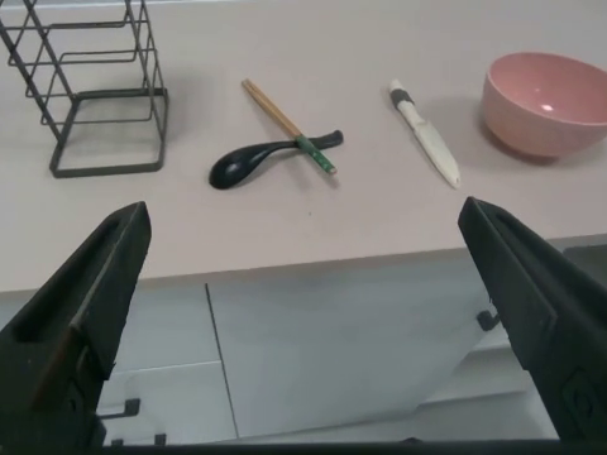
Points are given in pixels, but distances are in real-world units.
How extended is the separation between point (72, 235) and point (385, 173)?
326 mm

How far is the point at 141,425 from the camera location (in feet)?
2.427

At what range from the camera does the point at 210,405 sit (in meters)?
0.708

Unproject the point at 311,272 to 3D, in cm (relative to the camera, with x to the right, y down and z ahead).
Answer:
(0.7, 4.1, 38.1)

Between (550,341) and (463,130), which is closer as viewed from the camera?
(550,341)

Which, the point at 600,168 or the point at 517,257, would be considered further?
the point at 600,168

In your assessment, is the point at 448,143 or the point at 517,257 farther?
the point at 448,143

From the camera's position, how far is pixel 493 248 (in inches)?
4.34

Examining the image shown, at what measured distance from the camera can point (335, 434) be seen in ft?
3.343

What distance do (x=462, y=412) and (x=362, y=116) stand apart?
891 millimetres

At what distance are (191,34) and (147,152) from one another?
300 mm

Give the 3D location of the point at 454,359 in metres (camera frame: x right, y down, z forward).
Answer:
(0.260, 0.228, 0.722)

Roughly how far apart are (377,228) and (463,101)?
28.7cm

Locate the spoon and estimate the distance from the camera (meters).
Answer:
(253, 157), 0.421 meters

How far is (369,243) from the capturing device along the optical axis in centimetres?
39.2

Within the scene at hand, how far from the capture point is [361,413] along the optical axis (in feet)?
3.139

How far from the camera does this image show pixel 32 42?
0.601 m

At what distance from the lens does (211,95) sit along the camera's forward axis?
1.765 feet
